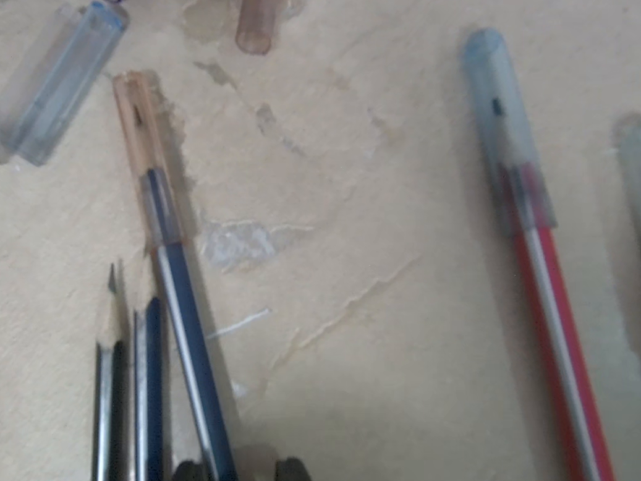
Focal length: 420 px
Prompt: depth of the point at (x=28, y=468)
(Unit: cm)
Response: 9 centimetres or so.

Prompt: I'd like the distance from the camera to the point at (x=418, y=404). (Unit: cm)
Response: Roughly 10 centimetres.

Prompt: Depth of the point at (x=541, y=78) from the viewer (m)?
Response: 0.12 metres, roughly.

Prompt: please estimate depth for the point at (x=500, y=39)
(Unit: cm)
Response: About 12 centimetres.

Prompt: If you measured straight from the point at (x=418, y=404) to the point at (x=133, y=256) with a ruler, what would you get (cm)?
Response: Approximately 8 centimetres.

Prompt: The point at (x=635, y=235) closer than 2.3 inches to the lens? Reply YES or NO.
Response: NO

